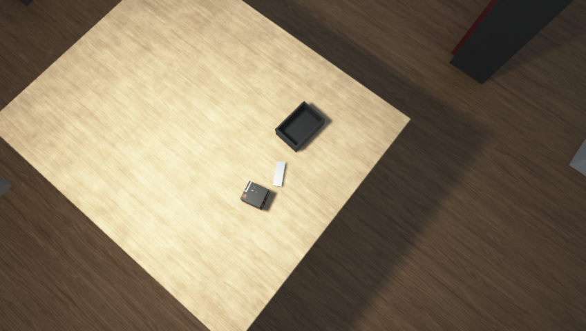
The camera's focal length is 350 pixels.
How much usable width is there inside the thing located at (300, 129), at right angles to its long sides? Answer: 7.8 cm
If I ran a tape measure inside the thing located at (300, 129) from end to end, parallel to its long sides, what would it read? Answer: 11.9 cm
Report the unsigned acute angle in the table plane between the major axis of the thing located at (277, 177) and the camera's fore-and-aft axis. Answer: 10°
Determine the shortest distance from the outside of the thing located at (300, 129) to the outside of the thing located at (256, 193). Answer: 15.1 cm
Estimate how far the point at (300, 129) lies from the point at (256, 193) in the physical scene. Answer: 25.7 cm
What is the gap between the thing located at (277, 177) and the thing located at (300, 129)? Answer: 4.8 cm
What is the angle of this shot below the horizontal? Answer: 75°
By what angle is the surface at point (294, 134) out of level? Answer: 0°
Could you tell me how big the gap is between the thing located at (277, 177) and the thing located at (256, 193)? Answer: 2.3 cm
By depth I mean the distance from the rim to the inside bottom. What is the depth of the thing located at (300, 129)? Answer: 4.2 cm
